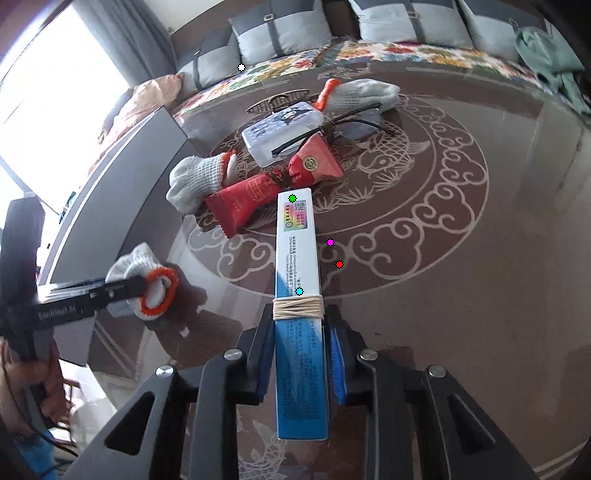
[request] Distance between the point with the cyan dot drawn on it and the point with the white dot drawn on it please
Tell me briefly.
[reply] Straight line: 1473 mm.
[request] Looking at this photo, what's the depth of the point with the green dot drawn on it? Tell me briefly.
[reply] About 146 mm from the camera.
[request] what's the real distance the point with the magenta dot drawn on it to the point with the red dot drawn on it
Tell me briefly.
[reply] It's about 20 mm.
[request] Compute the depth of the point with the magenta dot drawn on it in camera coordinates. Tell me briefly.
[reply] Its depth is about 169 mm.
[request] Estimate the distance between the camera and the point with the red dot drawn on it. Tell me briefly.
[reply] Looks like 158 mm.
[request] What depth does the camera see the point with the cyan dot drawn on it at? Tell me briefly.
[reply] About 114 mm.
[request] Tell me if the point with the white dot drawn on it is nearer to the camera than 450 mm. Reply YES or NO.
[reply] NO
